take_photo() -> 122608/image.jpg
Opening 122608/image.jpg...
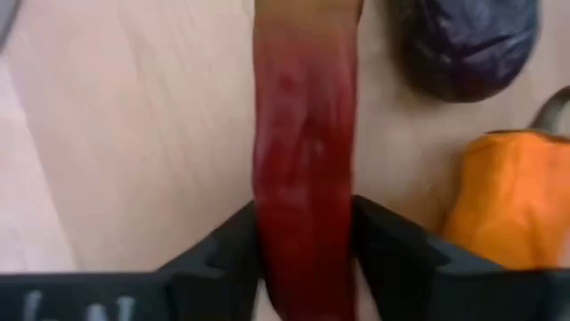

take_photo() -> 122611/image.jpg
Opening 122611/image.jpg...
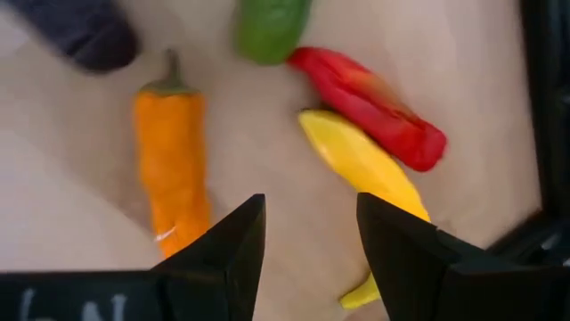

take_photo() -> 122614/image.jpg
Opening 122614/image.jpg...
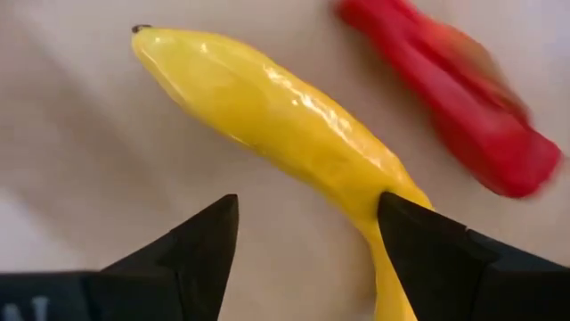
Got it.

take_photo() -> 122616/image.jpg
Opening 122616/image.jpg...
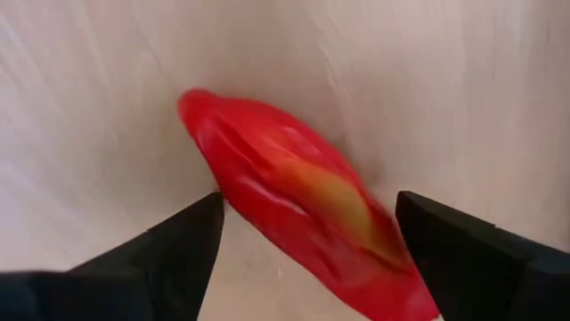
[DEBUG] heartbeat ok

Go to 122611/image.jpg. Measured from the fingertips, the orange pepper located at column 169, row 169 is 7.4cm away.
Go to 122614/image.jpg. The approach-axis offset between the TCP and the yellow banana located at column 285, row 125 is 1.1cm.
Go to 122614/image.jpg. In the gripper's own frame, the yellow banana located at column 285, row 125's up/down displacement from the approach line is 3.0cm up.
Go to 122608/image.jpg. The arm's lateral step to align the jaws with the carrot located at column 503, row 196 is 5.0cm to the right.
